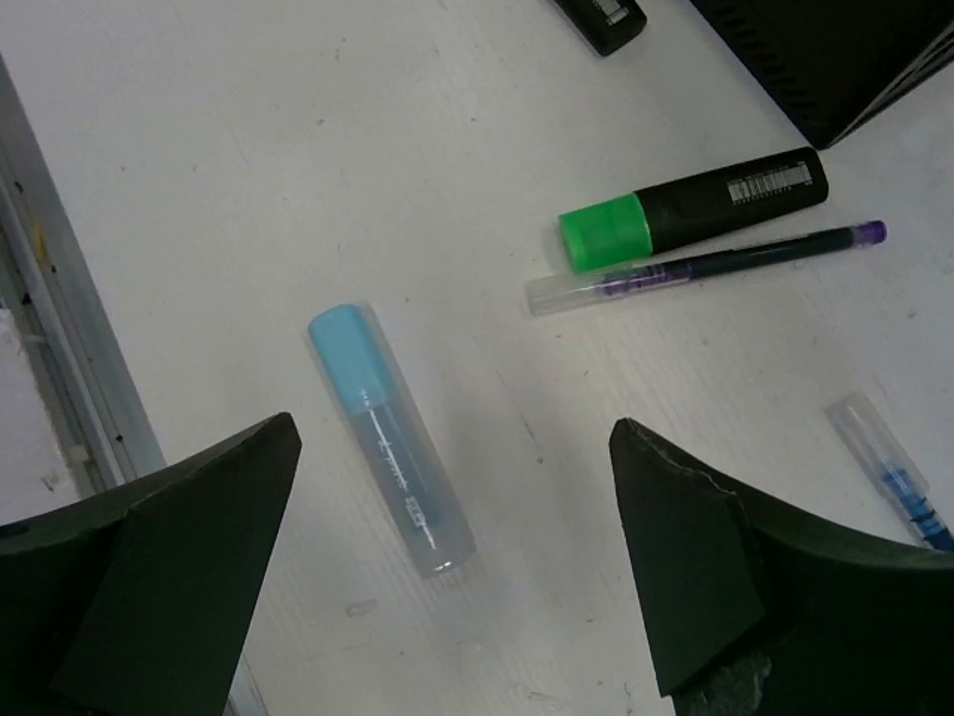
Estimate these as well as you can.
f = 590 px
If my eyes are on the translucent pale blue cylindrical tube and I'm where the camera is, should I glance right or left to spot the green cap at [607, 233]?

right

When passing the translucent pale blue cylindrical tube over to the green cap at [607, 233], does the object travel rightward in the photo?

yes

